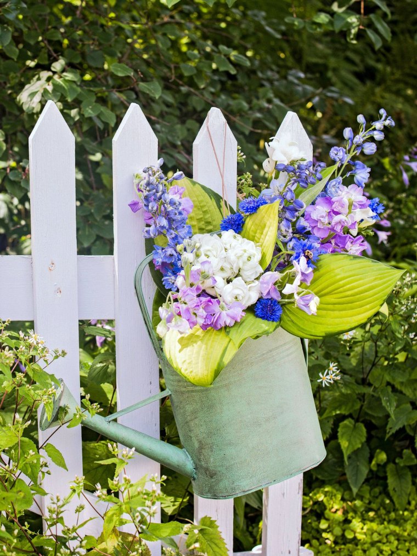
At what distance from the camera does the green leaf seen at (341, 295) appear? In centimeters, please. 111.2 cm
I want to know how far the green watering can seen at (226, 417) is from the camera. In centimeters, please. 112.7 cm
How far away does the watering can spout seen at (118, 432) sit from the point where this was shot? In centimeters, please. 119.0 cm
What distance separates the flower bouquet seen at (263, 253) from the camera? In centimeters, please. 110.0 cm
which one closer to camera, the spot at (109, 391) or the white painted wood seen at (55, 271)? The white painted wood seen at (55, 271)
The flower bouquet seen at (263, 253) to the spot at (221, 186), how far? In centimeters, please. 25.0 cm
Compute the depth of the spot at (209, 152) in camera coordinates. In centimeters, please. 129.8 cm
